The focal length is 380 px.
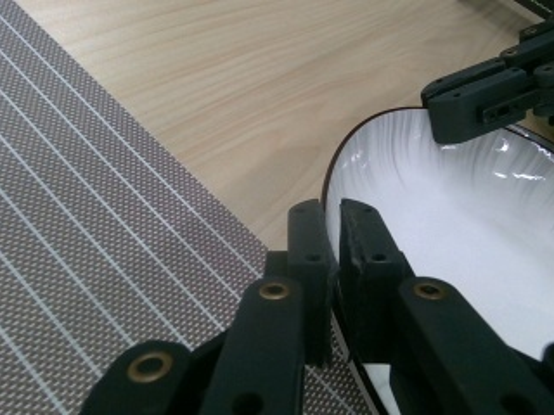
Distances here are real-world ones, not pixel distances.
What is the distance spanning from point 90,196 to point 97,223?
1.4 cm

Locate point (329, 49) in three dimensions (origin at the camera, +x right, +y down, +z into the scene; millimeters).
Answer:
(38, -112, 264)

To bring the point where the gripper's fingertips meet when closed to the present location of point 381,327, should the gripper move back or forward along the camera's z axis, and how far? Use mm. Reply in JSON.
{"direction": "back", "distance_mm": 36}

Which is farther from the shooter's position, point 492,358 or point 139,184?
point 139,184

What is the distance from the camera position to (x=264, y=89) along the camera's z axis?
222 mm

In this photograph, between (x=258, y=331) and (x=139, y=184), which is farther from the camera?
(x=139, y=184)

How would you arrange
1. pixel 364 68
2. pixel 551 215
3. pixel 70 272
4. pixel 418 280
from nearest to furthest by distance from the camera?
pixel 418 280 → pixel 70 272 → pixel 551 215 → pixel 364 68

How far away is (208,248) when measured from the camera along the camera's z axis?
0.158m

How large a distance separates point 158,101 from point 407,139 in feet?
0.418

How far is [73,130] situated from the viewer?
0.174 meters

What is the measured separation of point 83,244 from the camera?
5.78 inches

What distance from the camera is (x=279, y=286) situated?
7.3cm

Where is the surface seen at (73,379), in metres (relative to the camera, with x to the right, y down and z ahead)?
(-0.065, 0.055, 0.122)

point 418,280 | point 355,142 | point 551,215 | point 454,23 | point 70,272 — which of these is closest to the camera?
point 418,280

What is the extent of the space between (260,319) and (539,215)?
18.5 centimetres

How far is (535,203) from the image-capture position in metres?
0.186

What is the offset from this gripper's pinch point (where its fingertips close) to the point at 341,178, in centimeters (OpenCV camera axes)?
(1.3, -2.0, 4.9)

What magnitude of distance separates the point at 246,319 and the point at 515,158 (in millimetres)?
182

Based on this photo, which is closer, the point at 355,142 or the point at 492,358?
the point at 492,358

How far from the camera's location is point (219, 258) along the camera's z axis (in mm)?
157

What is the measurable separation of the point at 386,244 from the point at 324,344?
2.5 cm

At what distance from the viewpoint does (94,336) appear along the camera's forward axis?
0.130 metres

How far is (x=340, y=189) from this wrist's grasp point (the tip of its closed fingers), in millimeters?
51

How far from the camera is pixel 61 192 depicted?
0.513 feet

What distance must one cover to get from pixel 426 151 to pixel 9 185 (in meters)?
0.183

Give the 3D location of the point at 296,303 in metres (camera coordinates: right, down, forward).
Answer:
(0.004, 0.017, 0.068)

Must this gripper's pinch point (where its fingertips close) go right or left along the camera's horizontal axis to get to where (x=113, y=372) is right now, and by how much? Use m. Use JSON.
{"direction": "left", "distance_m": 0.039}
